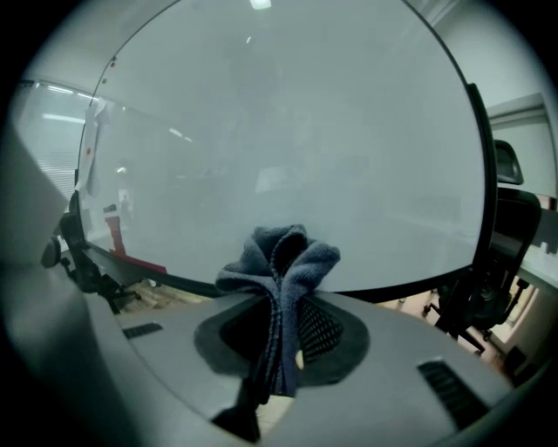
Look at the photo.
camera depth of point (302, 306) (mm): 87
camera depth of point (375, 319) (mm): 51
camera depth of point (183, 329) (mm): 42
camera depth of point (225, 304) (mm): 72
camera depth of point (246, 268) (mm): 102
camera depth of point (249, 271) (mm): 102
